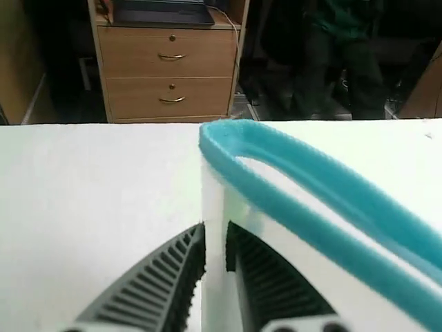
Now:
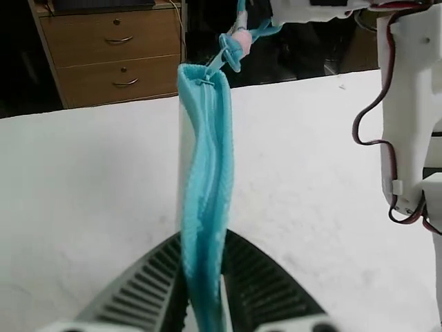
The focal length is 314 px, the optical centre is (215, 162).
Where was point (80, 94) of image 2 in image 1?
[125, 106]
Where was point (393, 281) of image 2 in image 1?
out of view
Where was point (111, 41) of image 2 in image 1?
[164, 56]
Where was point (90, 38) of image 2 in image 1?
[143, 51]
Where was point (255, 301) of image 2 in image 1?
on the gripper
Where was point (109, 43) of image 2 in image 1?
[162, 58]
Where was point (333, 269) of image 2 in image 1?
out of view
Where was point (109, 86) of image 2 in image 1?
[155, 101]
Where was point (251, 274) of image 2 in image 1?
on the gripper
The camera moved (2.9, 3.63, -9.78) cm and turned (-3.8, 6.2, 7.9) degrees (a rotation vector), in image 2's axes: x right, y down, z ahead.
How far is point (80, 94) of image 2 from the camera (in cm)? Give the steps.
Same point in image 1: (125, 106)
Lens distortion: small
With the camera's turn undone = (125, 106) rotated by (3.8, -6.2, -7.9) degrees = (77, 98)
Shift in y = 98 - 94 = 4 px, too small to triangulate
Depth by eye ≈ 123.6 cm
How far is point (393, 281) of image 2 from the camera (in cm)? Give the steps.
Same point in image 1: out of view, so can't triangulate
Depth by eye ≈ 36.1 cm
